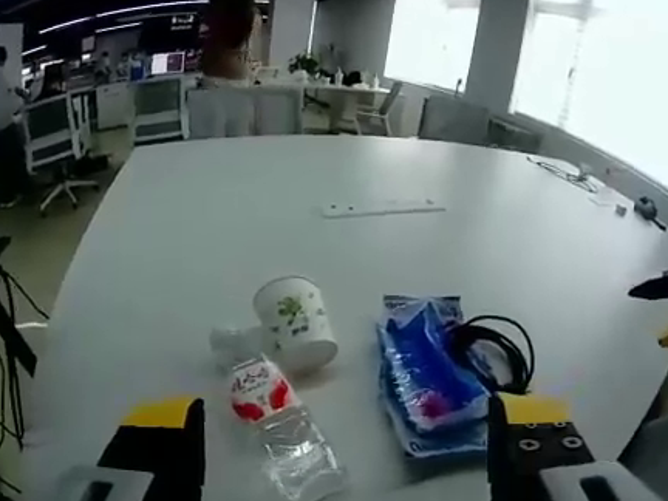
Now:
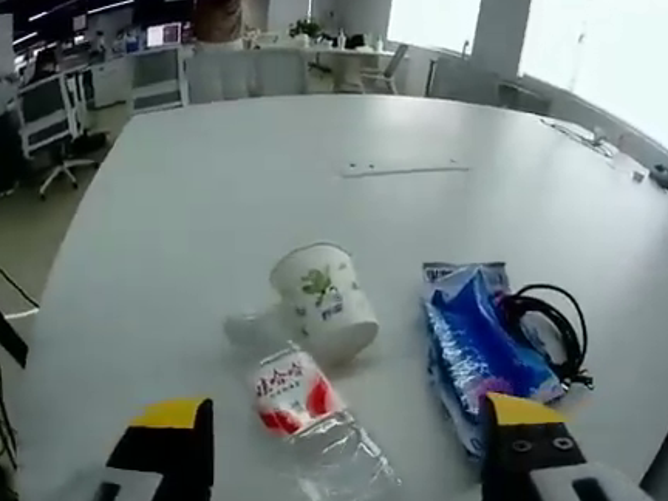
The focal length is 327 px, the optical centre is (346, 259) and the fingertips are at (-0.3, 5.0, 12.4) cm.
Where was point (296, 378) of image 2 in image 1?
[263, 379]
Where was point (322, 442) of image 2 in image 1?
[280, 430]
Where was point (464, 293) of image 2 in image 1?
[415, 322]
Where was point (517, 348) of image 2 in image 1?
[457, 370]
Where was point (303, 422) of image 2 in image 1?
[266, 413]
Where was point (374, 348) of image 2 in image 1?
[334, 364]
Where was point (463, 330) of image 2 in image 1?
[410, 353]
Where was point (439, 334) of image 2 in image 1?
[390, 355]
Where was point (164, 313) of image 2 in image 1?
[160, 326]
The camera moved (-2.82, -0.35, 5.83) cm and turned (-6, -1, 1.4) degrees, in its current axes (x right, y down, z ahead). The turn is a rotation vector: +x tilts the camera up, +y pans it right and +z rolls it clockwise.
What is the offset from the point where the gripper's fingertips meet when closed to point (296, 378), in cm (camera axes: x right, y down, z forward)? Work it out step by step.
Same point in image 1: (263, 379)
Lens distortion: too large to triangulate
Estimated depth ≈ 18.7 cm
Right of the camera ≈ -3.1 cm
Down from the camera ≈ 7.2 cm
From the fingertips = (right, down, depth) - fingertips = (-3.1, 7.2, 18.7) - (-0.3, 5.0, 12.4) = (-2.8, 2.2, 6.3) cm
Between the fingers? no
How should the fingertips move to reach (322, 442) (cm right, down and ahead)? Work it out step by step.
Same point in image 1: (280, 430)
Lens distortion: large, but it has little effect on this depth
Corrected for the turn = (280, 430) rotated by (6, 1, -1.4) degrees = (292, 389)
Disparity in y = 389 - 442 = -53 px
Pixels from centre = 389 - 259 = 130 px
Depth = (focal length · move down - pixels from centre · move ahead) / disparity = (327 · (-0.35) - 130 · 5.83) / (-53) = (-114.45 - 757.9) / (-53) = -872.35 / (-53) = 16.5 cm
Right of the camera ≈ -1.4 cm
Down from the camera ≈ 10.4 cm
From the fingertips = (right, down, depth) - fingertips = (-1.4, 10.4, 16.5) - (-0.3, 5.0, 12.4) = (-1.1, 5.4, 4.1) cm
Between the fingers? no
